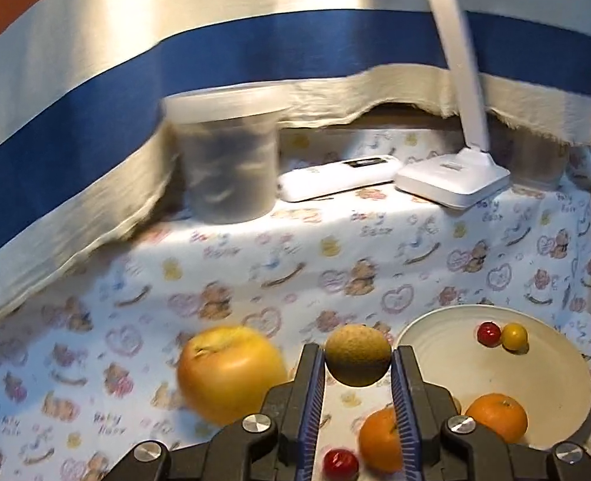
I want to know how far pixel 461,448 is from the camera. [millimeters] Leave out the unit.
65
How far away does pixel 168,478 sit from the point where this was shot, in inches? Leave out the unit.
2.6
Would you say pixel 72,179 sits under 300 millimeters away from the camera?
yes
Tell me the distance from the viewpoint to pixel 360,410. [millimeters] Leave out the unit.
281
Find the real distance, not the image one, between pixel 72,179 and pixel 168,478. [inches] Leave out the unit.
8.3
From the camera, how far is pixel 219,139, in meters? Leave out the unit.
0.261
